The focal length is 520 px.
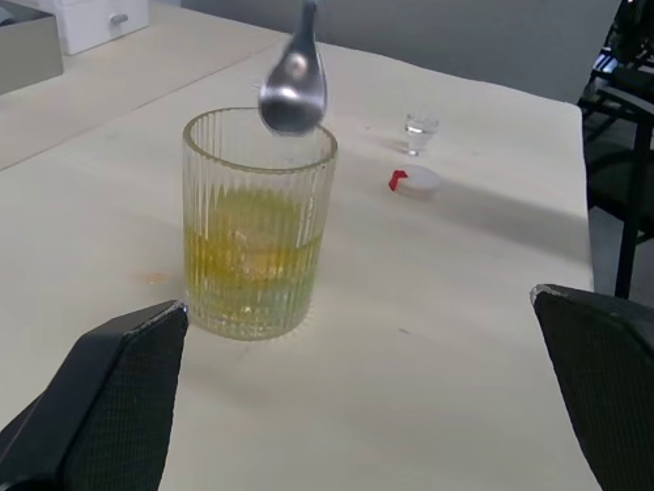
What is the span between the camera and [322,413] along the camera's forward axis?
0.23 meters

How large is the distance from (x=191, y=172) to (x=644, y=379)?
0.20m

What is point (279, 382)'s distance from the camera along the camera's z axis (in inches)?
9.47

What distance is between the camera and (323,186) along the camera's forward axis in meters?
0.23

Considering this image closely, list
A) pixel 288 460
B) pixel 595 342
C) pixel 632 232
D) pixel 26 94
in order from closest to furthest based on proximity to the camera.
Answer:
pixel 595 342
pixel 288 460
pixel 26 94
pixel 632 232

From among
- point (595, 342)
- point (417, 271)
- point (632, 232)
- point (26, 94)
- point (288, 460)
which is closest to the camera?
point (595, 342)

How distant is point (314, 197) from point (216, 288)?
0.214 ft

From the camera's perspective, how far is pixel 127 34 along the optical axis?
633mm

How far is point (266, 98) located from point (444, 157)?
0.881ft

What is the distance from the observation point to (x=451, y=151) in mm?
488

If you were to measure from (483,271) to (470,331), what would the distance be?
0.210ft

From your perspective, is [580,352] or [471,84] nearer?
[580,352]

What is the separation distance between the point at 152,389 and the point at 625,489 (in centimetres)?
7.1

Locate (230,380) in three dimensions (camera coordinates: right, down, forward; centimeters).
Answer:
(-4.5, 6.3, 23.8)

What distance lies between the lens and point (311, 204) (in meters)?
0.23

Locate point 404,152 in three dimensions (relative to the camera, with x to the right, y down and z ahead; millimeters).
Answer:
(70, -83, 469)

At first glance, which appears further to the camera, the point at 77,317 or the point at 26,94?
the point at 26,94

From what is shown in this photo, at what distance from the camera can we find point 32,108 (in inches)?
17.19

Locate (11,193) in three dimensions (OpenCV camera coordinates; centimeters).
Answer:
(-20.7, -3.4, 33.3)

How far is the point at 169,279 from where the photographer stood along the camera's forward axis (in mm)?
285

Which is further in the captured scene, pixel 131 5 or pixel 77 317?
pixel 131 5

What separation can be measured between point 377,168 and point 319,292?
173mm

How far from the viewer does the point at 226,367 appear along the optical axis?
0.24m
